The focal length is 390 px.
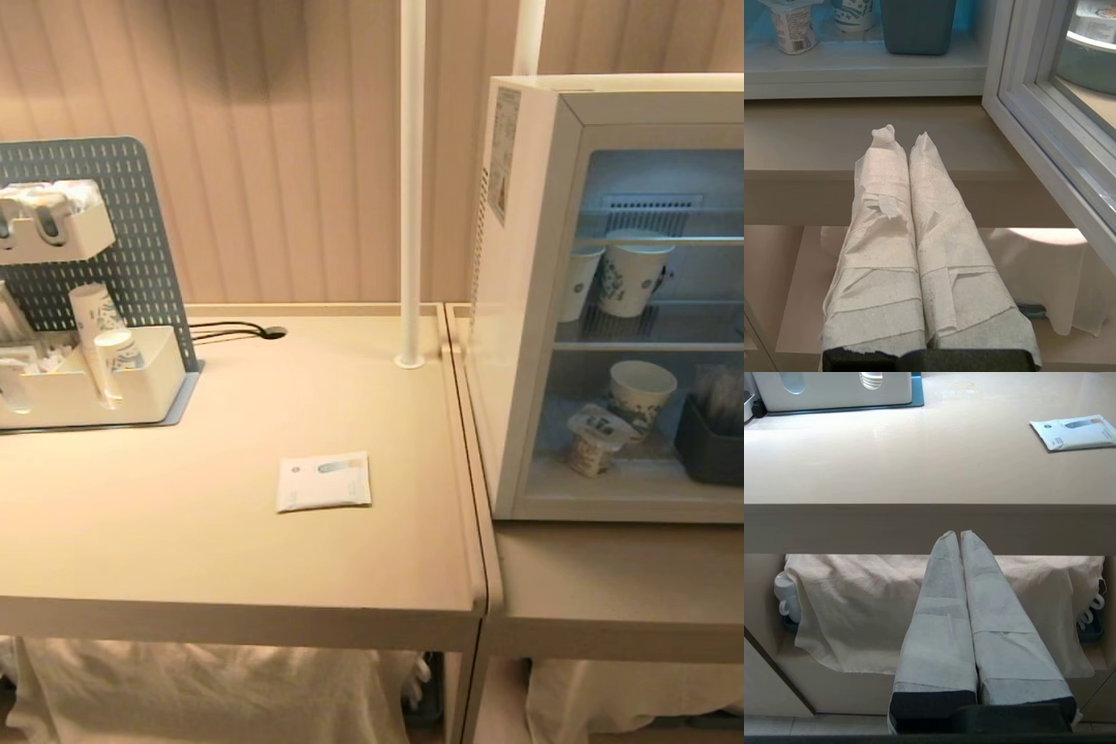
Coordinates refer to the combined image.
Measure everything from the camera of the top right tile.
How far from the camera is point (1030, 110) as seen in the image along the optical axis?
0.378 meters

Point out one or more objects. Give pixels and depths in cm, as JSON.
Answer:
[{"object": "door", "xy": [1088, 164], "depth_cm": 31.8}, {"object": "cup", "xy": [790, 17], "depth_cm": 42.3}]

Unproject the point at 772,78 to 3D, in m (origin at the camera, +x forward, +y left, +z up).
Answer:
(0.441, 0.185, 0.127)

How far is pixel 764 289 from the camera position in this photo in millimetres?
677

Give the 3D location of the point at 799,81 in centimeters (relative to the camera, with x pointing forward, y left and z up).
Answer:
(44.6, 15.4, 12.3)

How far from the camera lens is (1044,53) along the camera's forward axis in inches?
14.53

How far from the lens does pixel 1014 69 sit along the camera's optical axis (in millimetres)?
388

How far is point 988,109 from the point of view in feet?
1.418

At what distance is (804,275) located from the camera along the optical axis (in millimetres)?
850

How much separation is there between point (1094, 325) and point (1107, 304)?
2.04 inches

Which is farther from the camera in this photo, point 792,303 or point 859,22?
point 792,303

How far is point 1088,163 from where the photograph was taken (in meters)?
0.317

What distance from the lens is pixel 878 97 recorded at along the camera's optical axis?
1.592ft

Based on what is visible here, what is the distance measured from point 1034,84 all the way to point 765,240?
52.9 centimetres

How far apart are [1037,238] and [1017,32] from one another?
0.377 metres

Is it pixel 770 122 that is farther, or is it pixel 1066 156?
pixel 770 122

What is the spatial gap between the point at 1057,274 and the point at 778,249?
511 mm

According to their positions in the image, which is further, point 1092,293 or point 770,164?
point 1092,293
